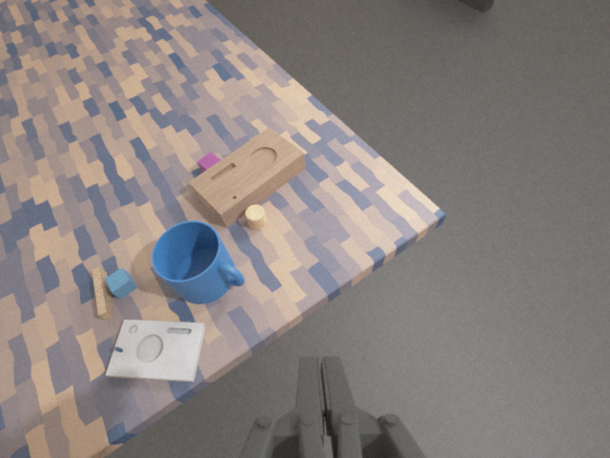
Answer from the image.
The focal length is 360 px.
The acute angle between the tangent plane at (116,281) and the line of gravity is 89 degrees.
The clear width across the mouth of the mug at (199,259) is 79 millimetres.
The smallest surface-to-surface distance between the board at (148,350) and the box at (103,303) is 21 millimetres.
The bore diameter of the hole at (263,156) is 42 millimetres.
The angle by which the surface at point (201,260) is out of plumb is 90 degrees.
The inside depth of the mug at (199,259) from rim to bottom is 70 millimetres.
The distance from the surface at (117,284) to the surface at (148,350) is 95 millimetres.
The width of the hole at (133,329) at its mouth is 11 millimetres.
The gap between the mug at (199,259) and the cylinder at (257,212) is 51 millimetres.
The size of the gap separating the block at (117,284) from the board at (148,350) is 35 millimetres.
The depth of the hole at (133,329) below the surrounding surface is 5 millimetres.
